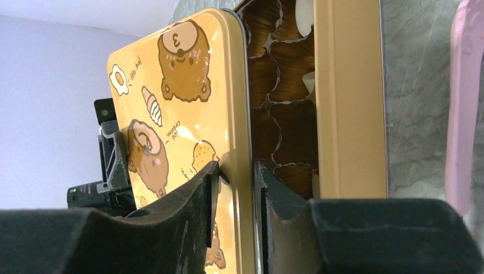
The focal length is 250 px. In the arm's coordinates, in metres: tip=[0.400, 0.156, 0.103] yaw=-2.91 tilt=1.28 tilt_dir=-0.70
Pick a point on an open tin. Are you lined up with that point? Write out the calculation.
Open tin: at (347, 103)
Where the gripper would land if it went straight down: (288, 164)
Gap right in the image ≈ 0.036 m
Gap up in the image ≈ 0.038 m
Image right, in the arm's axes = (cos(yaw), sin(yaw)) = (cos(-2.91), sin(-2.91)) = (-0.973, -0.230)
Image up, in the arm's axes = (-sin(yaw), cos(yaw)) = (0.230, -0.973)
Move = gap right * image right + gap up * image up = 0.036 * (-0.973, -0.230) + 0.038 * (0.230, -0.973) = (-0.026, -0.045) m
Target = tip + move = (0.400, 0.156) + (-0.026, -0.045) = (0.374, 0.111) m
Distance to move = sqrt((-0.026)^2 + (-0.045)^2) = 0.052 m
Lined up (within 0.02 m)? 0.052 >= 0.02, so no
